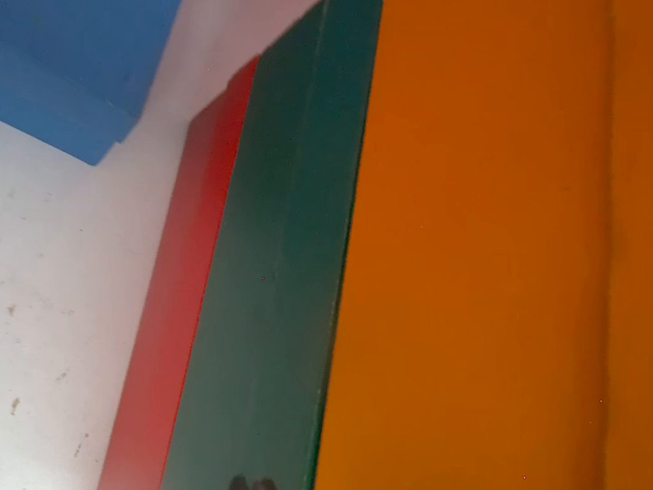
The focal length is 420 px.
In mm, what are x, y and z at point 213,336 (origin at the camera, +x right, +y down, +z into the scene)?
(-60, 45, 215)

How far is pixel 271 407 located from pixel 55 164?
0.850ft

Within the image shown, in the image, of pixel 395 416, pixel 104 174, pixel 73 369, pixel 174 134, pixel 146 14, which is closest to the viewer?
pixel 395 416

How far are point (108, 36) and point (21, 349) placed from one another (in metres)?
0.21

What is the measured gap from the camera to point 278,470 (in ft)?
0.48

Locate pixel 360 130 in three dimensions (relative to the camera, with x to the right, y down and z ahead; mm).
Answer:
(11, -41, 171)

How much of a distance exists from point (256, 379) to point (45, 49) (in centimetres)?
19.1

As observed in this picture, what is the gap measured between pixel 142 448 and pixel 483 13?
269 mm

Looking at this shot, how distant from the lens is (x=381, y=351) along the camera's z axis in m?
0.14

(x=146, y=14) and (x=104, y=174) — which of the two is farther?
(x=104, y=174)

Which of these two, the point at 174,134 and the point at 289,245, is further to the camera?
the point at 174,134

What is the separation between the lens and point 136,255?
0.33 metres

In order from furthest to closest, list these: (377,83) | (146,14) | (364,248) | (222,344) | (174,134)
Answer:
(174,134) > (146,14) > (222,344) > (377,83) > (364,248)

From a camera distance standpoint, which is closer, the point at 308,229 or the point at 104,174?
the point at 308,229

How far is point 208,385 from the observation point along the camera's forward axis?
0.668ft

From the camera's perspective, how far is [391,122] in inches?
6.43

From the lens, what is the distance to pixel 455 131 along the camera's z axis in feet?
0.47

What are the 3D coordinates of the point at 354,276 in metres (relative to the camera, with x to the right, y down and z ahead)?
(0.008, 0.010, 0.150)

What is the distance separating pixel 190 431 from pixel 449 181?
163 mm

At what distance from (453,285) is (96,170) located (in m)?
0.30

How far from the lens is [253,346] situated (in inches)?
7.25

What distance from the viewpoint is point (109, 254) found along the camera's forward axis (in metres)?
0.32

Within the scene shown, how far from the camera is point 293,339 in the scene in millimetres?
163
